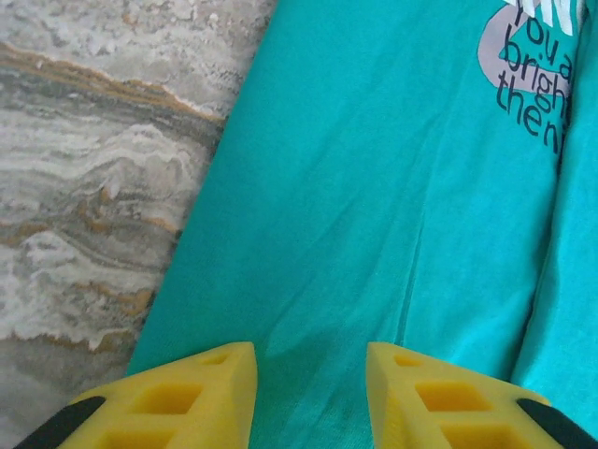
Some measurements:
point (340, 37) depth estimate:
116 mm
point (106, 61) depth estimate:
81 mm
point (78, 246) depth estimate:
77 mm
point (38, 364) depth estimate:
73 mm
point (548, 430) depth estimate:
54 mm
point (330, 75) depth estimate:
114 mm
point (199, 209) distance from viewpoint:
90 mm
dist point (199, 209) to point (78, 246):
27 mm
